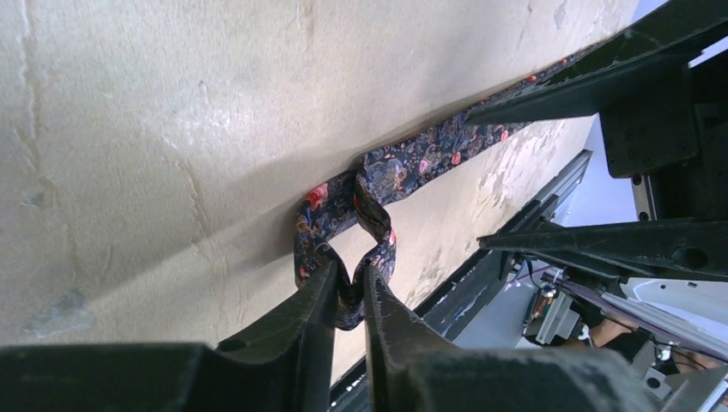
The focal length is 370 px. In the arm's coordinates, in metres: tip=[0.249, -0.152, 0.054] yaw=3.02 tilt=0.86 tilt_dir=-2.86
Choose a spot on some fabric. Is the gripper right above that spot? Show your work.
Fabric: pixel (397, 167)
Going straight down, the gripper lands at: (306, 240)
Offset right in the image ~ 0.081 m
Offset up in the image ~ 0.004 m
Image right, in the arm's axes = (cos(yaw), sin(yaw)) = (cos(3.02), sin(3.02)) = (-0.993, 0.121)
Image up, in the arm's axes = (-sin(yaw), cos(yaw)) = (-0.121, -0.993)
Move = offset right * image right + offset up * image up = 0.081 * (-0.993, 0.121) + 0.004 * (-0.121, -0.993) = (-0.081, 0.006) m
Target = tip + move = (0.249, -0.152) + (-0.081, 0.006) = (0.168, -0.146) m
Length of the move = sqrt((-0.081)**2 + 0.006**2) = 0.081 m
Lined up (within 0.02 m)? 0.081 >= 0.02, so no
